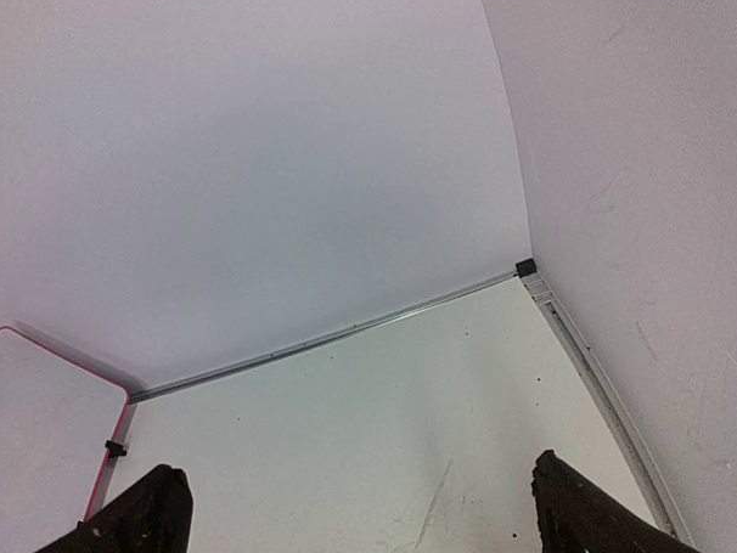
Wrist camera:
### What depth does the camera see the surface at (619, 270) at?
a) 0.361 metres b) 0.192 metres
a)

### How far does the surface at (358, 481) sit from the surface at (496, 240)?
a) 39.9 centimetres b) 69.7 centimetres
a)

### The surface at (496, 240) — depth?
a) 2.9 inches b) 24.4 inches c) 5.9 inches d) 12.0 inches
b)

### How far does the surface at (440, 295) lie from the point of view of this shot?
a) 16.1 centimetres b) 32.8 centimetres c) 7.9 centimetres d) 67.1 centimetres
d)

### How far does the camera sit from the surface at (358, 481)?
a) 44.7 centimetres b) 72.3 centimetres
a)

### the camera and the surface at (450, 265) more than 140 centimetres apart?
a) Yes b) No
b)

